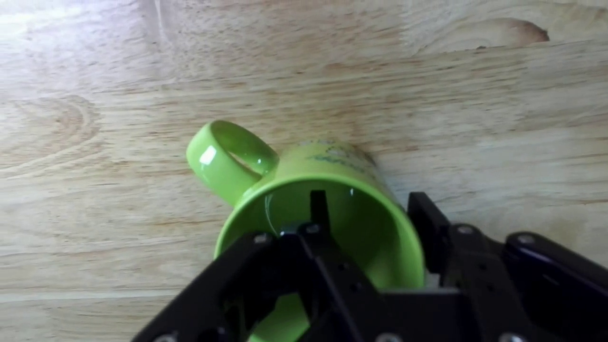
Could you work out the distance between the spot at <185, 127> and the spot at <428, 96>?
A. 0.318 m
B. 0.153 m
B
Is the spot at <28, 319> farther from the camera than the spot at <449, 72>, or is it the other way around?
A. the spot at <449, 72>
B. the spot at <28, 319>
B
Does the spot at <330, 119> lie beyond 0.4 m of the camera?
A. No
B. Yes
A
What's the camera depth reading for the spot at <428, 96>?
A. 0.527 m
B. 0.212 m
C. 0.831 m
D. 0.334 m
B
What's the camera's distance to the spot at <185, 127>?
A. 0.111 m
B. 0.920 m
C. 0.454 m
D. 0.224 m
D
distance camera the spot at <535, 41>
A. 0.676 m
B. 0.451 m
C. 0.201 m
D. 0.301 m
C
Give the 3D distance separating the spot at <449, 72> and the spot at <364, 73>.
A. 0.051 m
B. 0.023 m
A
